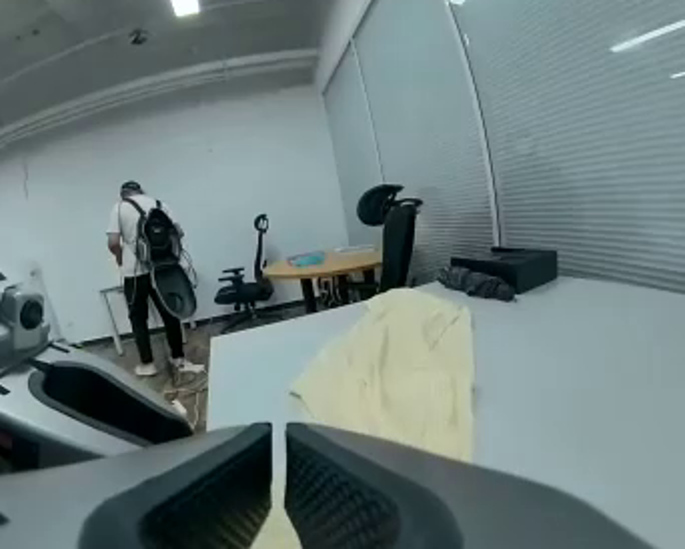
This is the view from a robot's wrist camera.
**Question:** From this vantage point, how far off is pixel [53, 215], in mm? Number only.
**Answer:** 2509

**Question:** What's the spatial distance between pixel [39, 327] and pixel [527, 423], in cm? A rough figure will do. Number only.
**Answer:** 46

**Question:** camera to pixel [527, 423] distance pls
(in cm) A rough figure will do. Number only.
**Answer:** 32

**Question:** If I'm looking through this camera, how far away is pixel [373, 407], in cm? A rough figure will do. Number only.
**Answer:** 37

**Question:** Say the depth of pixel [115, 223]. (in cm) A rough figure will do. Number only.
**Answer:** 200

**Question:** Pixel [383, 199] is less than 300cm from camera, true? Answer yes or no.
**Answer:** yes

